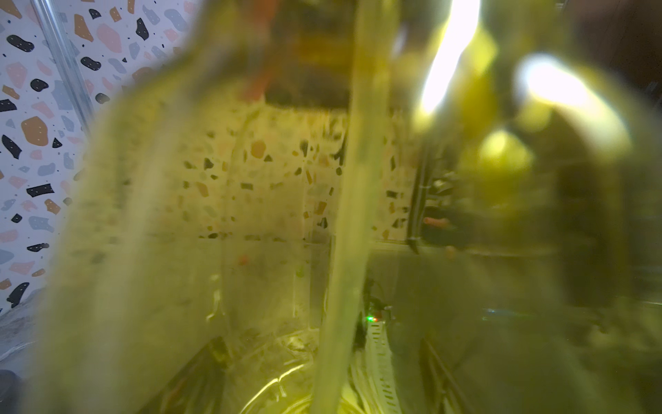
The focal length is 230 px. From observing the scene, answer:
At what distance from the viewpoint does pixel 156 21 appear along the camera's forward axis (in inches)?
22.97

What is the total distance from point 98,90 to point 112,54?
0.103m

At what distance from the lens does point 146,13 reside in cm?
57.6

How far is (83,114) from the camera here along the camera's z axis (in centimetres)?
64.8

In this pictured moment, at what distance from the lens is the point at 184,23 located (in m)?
0.588

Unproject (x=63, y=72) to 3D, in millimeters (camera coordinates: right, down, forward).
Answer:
(-680, -348, 596)

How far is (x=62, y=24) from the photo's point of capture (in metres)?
0.576

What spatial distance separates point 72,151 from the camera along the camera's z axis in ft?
2.090

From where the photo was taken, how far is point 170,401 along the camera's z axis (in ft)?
0.205

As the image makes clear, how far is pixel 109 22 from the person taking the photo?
22.87 inches

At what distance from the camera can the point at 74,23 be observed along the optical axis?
0.577 m

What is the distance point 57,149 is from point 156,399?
2.885ft

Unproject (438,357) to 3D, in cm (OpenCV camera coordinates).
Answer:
(3.9, 4.6, 8.1)

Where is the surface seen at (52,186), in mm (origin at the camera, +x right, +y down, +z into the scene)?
(-719, -73, 604)
